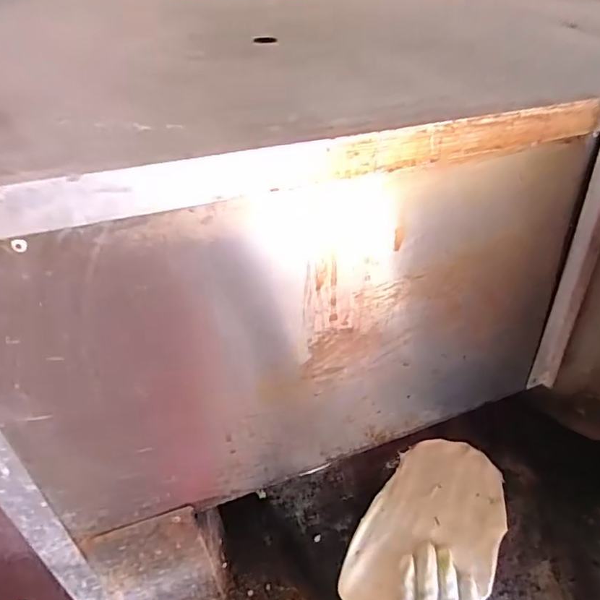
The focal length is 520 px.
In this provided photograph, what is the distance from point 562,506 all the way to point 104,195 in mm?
551

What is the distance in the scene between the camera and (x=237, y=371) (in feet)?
1.27

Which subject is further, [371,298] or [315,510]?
[315,510]

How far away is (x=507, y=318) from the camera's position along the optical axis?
493 millimetres

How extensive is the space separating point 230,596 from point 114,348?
0.36 meters

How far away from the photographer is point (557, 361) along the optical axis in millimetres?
534

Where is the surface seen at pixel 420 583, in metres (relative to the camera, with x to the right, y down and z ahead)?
(0.116, 0.275, 0.456)

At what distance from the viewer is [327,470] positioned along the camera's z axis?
0.60m

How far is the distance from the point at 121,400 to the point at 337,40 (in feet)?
1.21

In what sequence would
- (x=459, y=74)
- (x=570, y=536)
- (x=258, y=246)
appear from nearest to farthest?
(x=258, y=246) → (x=459, y=74) → (x=570, y=536)

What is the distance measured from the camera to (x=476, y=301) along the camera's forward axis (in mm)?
465

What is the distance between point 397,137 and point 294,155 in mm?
69

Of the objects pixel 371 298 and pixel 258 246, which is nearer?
pixel 258 246

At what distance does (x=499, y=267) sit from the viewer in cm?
45.7

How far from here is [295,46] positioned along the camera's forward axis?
0.49 metres

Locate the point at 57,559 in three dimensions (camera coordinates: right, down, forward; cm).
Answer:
(-19.4, 21.1, 42.4)

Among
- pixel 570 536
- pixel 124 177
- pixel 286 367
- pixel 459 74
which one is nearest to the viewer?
pixel 124 177

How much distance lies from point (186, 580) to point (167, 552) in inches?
2.43

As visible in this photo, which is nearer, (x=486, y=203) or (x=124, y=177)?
(x=124, y=177)

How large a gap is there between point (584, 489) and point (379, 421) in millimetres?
279

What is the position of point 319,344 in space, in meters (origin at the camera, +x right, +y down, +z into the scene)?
(0.016, 0.036, 0.398)

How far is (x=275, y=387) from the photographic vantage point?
1.332 ft

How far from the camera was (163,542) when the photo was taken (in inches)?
18.05
